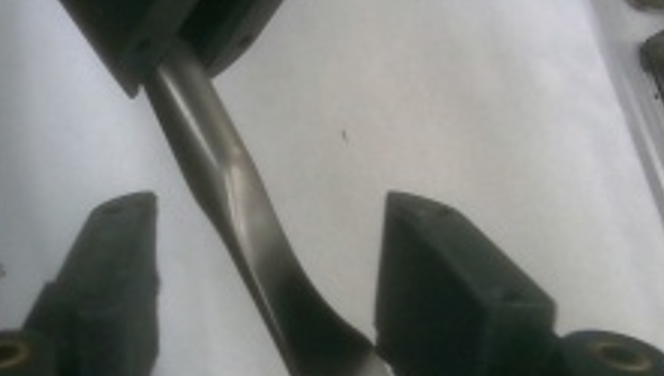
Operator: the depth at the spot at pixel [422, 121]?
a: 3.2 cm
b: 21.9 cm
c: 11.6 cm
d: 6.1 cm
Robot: b
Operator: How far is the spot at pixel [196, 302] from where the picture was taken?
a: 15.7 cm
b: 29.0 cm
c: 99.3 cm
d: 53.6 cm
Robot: a
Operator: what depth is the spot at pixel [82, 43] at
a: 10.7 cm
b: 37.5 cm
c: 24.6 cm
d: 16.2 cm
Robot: d
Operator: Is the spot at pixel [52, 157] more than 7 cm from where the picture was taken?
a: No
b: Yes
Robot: b
